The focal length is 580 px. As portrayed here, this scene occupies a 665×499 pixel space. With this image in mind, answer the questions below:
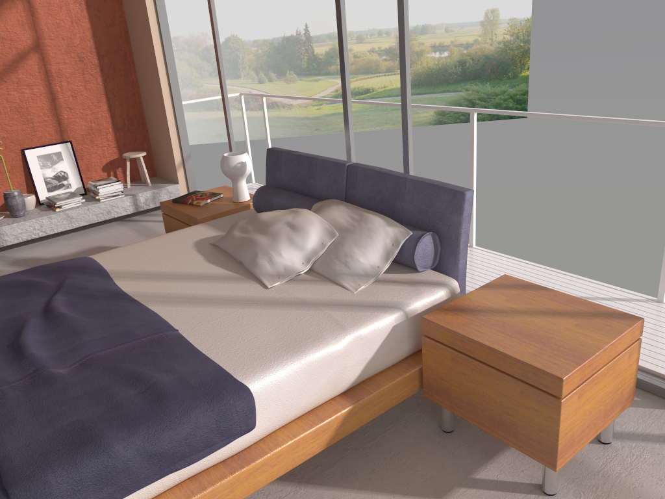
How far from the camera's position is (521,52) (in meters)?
21.5

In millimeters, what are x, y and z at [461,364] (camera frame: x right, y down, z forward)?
(499, 444, 2230)

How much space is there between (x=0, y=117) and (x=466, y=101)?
19.2 meters

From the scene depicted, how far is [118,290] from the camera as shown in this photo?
9.20ft

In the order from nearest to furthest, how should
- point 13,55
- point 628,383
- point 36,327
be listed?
point 628,383
point 36,327
point 13,55

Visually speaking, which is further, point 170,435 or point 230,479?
point 230,479

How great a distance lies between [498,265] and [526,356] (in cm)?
199

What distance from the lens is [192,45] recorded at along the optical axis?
21.5m

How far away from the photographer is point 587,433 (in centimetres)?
210

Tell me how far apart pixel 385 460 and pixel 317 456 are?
0.29 m

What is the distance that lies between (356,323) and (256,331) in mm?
407

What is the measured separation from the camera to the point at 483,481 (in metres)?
2.24

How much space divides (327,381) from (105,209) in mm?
4123

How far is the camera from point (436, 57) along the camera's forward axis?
21.6 m

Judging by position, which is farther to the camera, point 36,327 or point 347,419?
point 36,327

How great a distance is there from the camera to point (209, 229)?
3.60 metres

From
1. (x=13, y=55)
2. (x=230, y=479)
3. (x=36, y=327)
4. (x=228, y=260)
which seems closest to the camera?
(x=230, y=479)

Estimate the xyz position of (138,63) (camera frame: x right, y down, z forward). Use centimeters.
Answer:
(-199, -191, 593)

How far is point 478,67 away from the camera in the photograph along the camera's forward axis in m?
21.7

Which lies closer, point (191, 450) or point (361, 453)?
point (191, 450)

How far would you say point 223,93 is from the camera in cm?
501

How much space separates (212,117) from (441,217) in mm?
21044

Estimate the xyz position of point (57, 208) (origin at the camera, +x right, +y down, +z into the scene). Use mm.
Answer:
(-2587, -388, 5417)
